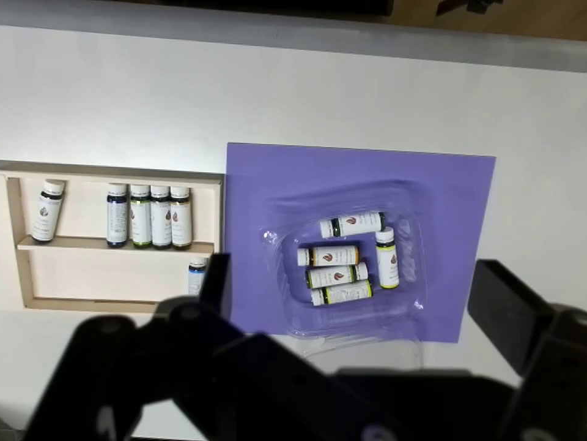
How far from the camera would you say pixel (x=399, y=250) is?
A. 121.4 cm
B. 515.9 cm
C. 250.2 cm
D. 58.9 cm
D. 58.9 cm

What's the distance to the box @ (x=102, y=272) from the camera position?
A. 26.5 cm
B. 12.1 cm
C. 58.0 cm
C. 58.0 cm

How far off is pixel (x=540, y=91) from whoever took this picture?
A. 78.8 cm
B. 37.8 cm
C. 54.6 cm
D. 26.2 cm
C. 54.6 cm

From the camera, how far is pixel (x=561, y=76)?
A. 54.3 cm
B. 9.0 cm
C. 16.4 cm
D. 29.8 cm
A. 54.3 cm

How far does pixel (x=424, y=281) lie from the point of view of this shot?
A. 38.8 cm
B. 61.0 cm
B. 61.0 cm

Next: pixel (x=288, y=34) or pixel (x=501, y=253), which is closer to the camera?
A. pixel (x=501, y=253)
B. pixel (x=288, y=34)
B. pixel (x=288, y=34)

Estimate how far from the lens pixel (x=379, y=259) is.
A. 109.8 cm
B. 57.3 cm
B. 57.3 cm

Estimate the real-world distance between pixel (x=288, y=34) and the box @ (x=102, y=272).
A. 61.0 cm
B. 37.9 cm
B. 37.9 cm

